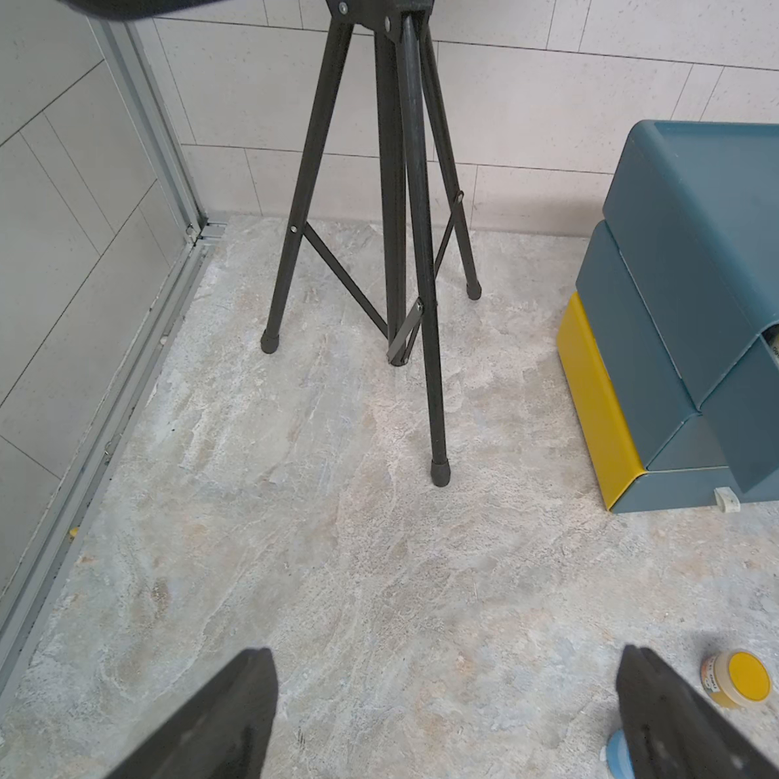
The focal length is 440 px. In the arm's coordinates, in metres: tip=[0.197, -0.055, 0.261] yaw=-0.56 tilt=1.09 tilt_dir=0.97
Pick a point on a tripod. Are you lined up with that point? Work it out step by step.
Tripod: at (408, 77)
Spot straight below the gripper: (420, 718)
Gap right in the image ≈ -0.022 m
Gap up in the image ≈ 0.266 m
Image right, in the arm's axes = (cos(yaw), sin(yaw)) = (cos(-0.56), sin(-0.56)) = (0.847, -0.531)
Image up, in the arm's axes = (-sin(yaw), cos(yaw)) = (0.531, 0.847)
Move = gap right · image right + gap up · image up = -0.022 · (0.847, -0.531) + 0.266 · (0.531, 0.847) = (0.123, 0.237) m
New position = tip + move = (0.197, -0.055) + (0.123, 0.237) = (0.320, 0.182) m
Distance to move = √(0.123² + 0.237²) = 0.267 m
Lined up (within 0.02 m)? 0.267 ≥ 0.02, so no
